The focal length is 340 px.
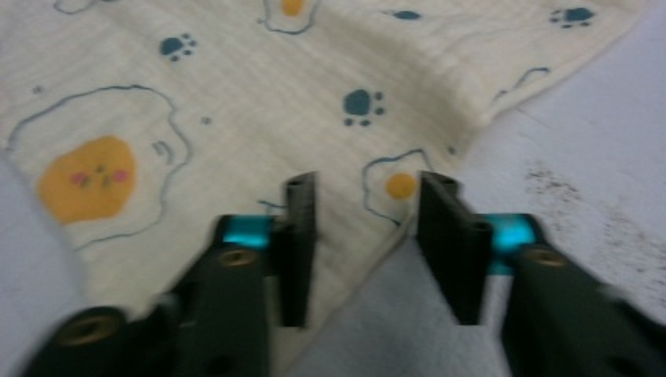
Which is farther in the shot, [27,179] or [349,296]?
[27,179]

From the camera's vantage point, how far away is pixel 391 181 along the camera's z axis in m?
0.12

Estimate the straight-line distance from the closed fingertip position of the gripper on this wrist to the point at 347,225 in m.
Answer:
0.007

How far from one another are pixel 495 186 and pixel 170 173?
4.56 inches

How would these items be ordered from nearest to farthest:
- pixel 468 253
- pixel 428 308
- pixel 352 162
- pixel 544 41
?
pixel 468 253
pixel 428 308
pixel 352 162
pixel 544 41

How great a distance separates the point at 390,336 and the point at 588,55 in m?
0.14

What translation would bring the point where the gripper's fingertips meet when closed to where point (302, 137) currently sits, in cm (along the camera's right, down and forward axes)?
(-2.0, -2.6, 1.7)

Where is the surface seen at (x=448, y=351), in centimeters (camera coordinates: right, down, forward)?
(3.2, 4.5, 9.4)

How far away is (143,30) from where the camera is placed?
162mm

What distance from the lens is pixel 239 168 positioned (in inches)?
4.74

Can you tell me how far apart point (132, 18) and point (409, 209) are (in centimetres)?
16.2

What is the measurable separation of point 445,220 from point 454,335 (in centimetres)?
4.0

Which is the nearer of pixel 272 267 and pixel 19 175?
pixel 272 267

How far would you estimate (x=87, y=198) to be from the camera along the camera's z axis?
0.12 meters

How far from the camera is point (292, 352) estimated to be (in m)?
0.10

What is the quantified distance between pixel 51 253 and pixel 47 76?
0.288ft

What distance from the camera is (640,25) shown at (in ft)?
0.49

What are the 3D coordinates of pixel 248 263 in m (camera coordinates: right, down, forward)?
(-0.016, 0.015, 0.066)

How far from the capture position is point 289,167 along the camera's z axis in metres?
0.12

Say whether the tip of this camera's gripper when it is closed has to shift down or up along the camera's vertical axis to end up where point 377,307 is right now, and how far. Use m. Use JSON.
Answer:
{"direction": "down", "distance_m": 0.029}

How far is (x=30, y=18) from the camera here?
170mm

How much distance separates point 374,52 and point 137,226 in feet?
0.37

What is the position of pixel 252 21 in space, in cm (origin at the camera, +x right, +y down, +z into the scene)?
(-3.8, -7.9, 16.1)

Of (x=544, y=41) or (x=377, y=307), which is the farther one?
(x=544, y=41)

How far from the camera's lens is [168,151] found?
129mm

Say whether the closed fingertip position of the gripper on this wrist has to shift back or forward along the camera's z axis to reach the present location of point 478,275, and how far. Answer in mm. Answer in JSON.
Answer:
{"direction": "back", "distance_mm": 42}

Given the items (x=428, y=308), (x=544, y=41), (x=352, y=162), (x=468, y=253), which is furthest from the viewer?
(x=544, y=41)
